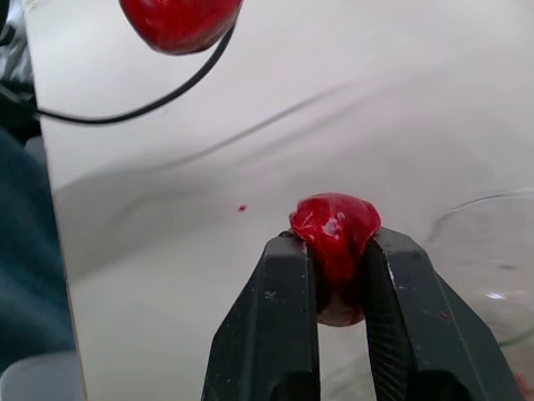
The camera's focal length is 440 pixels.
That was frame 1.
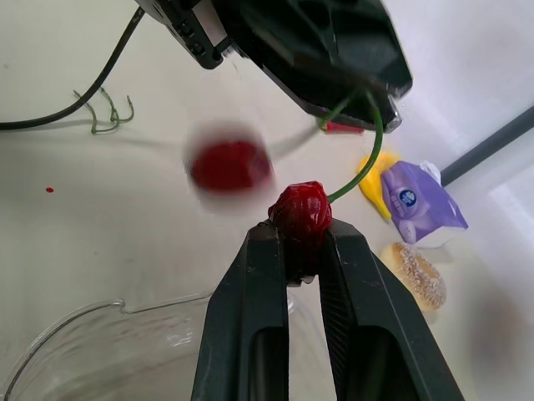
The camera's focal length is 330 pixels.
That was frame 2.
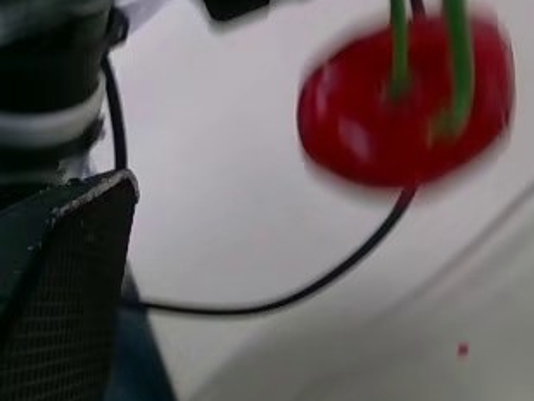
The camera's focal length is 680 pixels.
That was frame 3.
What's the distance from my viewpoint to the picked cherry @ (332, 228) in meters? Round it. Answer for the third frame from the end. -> ~0.08 metres
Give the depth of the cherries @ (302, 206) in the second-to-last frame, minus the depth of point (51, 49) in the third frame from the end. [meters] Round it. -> -0.39 metres
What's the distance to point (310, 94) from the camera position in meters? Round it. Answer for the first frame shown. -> ~0.32 metres
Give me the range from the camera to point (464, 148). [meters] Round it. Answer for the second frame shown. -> ~0.74 metres
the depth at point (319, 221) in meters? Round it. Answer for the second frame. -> ~0.08 metres
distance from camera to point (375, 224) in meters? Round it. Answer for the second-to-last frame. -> ~0.46 metres
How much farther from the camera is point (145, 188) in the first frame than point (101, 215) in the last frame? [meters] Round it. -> 0.23 metres
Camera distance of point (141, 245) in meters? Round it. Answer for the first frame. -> ~0.29 metres
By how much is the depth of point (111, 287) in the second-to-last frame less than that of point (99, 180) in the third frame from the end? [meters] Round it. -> 0.13 metres
